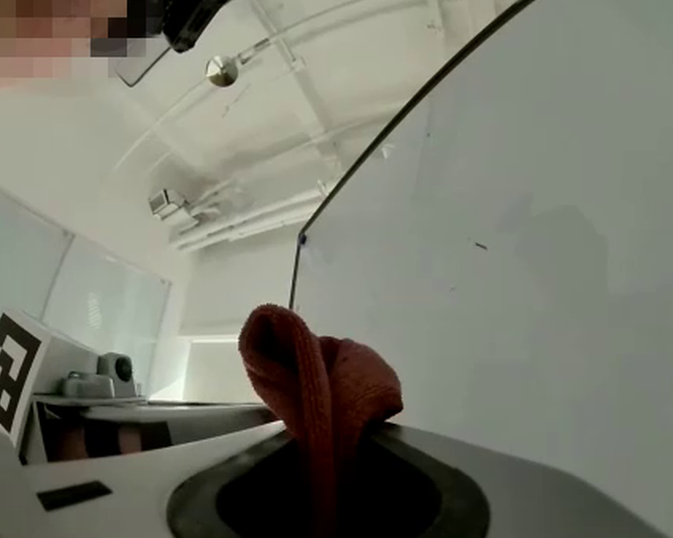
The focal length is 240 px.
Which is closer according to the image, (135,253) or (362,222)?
(362,222)

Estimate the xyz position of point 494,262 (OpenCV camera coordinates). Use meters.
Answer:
(0.122, -0.008, 0.167)

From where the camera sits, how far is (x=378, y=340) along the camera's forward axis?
0.256 metres

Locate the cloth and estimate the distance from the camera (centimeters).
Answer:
(305, 375), 8.4 centimeters

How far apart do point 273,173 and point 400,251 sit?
2.879 metres

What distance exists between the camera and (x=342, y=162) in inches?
97.42

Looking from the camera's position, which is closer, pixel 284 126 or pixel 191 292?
pixel 284 126

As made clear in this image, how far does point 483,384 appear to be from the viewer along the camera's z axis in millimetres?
141

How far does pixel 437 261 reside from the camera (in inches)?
8.70

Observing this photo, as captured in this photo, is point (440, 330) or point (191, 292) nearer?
point (440, 330)

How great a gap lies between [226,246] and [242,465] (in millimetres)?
3024

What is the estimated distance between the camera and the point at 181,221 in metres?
2.569

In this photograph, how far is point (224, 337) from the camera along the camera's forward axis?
88.71 inches

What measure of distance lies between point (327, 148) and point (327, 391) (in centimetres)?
255.9

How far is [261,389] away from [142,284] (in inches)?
117.31

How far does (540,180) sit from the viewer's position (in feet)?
0.482

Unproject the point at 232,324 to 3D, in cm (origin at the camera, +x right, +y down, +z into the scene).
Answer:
(-105.8, 54.8, 224.9)

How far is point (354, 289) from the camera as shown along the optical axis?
12.96 inches
